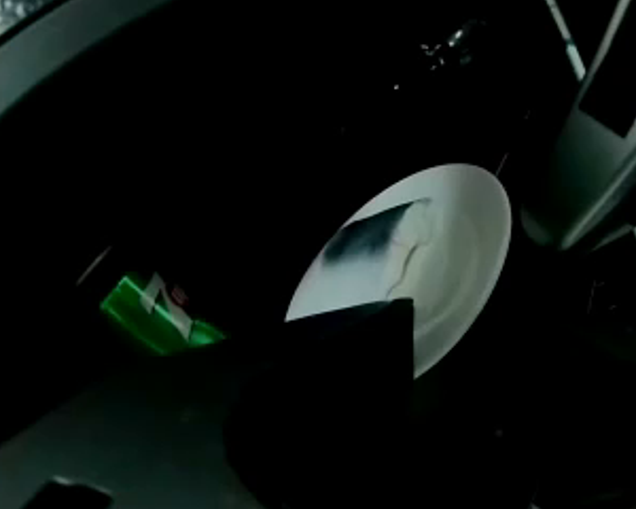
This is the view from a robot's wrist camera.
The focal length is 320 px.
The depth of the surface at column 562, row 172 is 7.3 centimeters.
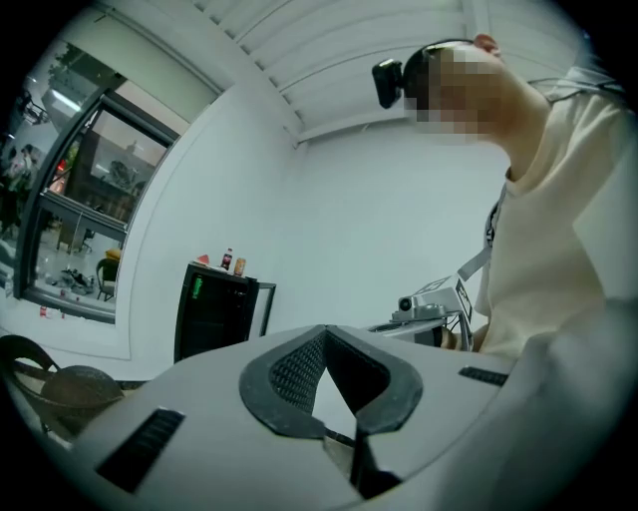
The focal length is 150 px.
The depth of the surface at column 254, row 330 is 102.7 centimeters.
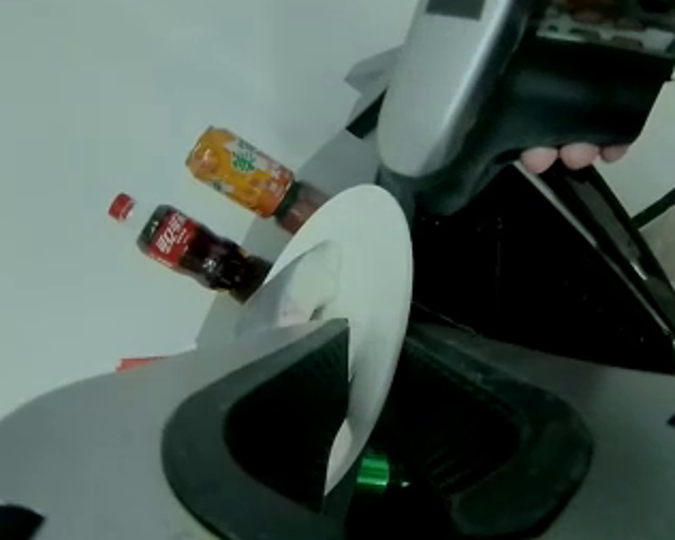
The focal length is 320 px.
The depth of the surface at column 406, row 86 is 8.4 centimeters.
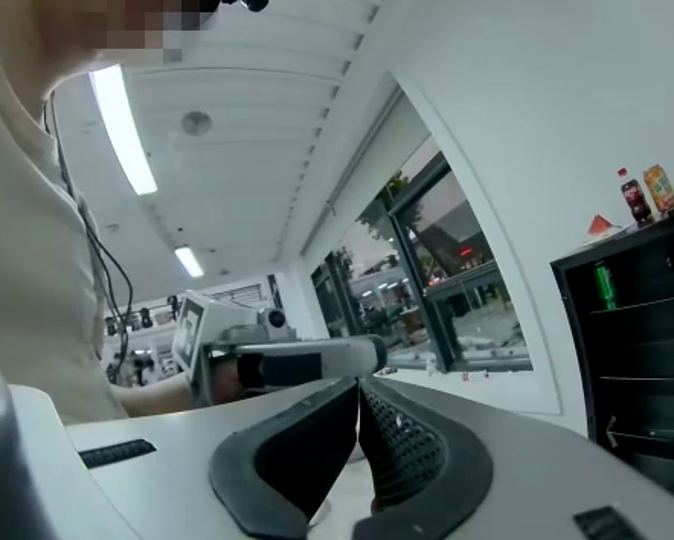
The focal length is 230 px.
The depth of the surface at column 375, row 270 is 237.9 centimeters.
